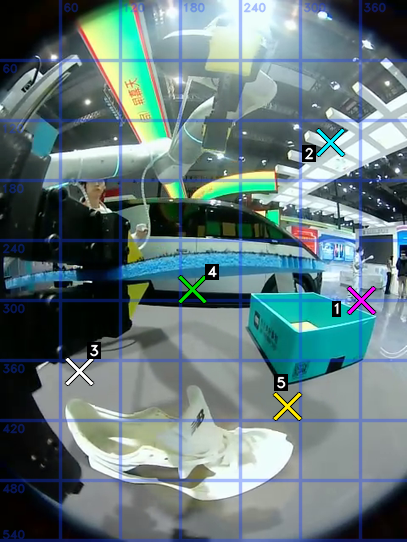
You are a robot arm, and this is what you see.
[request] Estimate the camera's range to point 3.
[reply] Roughly 0.31 m
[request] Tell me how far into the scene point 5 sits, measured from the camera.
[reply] Roughly 0.26 m
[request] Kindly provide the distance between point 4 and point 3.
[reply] Roughly 2.28 m
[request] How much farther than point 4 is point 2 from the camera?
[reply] Roughly 0.83 m
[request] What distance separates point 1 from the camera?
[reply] Roughly 3.26 m
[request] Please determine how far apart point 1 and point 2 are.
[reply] Roughly 4.67 m
